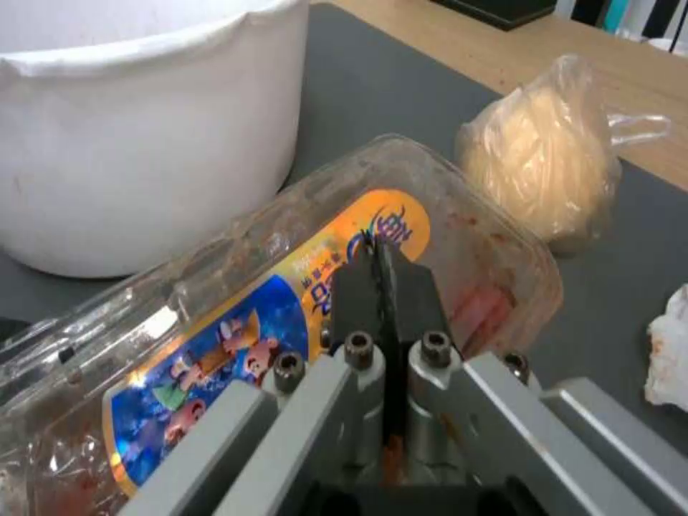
Can you tell how far the point at 128,116 is from the camera? Round it. 5in
Depth check: is the point at 116,142 in front of the point at 643,187 from the camera's point of view? Answer yes or no. yes
Distance from the point at 502,86 to the point at 249,446? Round it. 15in
What's the camera depth reading for the point at 249,446? Round it. 3in
The point at 417,289 is how far from the camera? Round it. 4in
